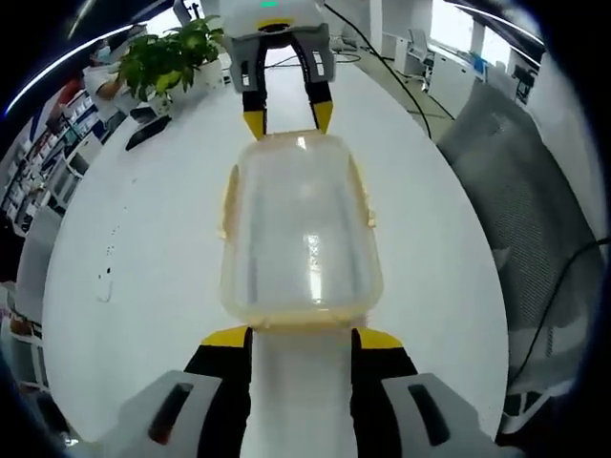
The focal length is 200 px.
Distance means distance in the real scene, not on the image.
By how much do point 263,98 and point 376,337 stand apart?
210mm

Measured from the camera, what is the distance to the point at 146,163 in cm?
33.5

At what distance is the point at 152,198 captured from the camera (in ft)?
0.90

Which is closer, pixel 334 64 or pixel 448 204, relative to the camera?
pixel 334 64

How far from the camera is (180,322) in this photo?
7.12 inches

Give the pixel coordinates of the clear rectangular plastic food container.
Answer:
(298, 234)

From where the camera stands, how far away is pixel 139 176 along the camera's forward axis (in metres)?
0.32

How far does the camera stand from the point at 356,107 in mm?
344

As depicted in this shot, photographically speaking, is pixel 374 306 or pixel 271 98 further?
pixel 271 98

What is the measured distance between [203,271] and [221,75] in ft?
2.02

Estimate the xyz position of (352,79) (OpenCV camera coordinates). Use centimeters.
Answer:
(14.0, -44.4, 43.3)

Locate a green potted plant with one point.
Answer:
(172, 59)

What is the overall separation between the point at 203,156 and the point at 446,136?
0.43m

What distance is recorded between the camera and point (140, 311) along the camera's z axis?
187mm

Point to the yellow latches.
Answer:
(362, 198)

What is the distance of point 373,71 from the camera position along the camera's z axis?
7.425ft

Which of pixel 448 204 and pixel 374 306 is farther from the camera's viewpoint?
pixel 448 204

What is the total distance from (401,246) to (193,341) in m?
0.25

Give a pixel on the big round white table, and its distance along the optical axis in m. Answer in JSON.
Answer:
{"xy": [143, 219], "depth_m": 0.256}

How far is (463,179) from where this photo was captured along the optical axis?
26.4 cm

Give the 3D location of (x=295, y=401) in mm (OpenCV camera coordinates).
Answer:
(-7, 151, 140)
